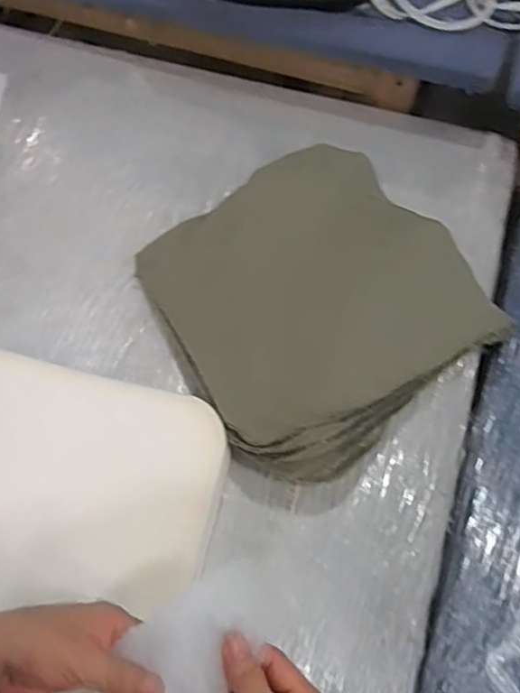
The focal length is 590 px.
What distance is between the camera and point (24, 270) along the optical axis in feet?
3.119

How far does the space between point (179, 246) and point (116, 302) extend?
0.456 ft

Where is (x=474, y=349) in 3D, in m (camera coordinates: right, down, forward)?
(0.305, 0.000, 0.929)

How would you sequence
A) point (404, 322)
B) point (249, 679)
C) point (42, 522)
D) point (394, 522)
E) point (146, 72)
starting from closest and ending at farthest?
point (249, 679) < point (42, 522) < point (394, 522) < point (404, 322) < point (146, 72)

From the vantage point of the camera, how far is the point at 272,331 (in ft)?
2.802

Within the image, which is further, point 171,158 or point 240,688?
point 171,158

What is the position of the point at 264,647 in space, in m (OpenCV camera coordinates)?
(-0.001, 0.229, 0.482)

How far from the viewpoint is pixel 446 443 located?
33.74 inches

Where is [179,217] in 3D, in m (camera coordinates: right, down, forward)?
(-0.146, -0.228, 1.017)

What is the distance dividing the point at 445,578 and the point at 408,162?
0.699 meters

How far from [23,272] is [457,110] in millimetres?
1538

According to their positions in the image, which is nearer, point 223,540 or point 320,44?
point 223,540

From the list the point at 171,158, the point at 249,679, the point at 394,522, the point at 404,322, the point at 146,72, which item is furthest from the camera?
the point at 146,72

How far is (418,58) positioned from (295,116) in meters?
0.249

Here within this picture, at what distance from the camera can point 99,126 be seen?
1156 mm

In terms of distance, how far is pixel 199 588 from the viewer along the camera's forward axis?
481mm

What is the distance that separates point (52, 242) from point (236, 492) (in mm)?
525

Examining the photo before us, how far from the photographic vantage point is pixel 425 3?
1153 mm

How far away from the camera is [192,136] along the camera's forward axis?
1.127m

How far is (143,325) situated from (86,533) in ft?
1.074

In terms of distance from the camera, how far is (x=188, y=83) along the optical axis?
1.213m

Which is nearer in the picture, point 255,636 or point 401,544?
point 255,636

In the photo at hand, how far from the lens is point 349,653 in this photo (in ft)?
2.341
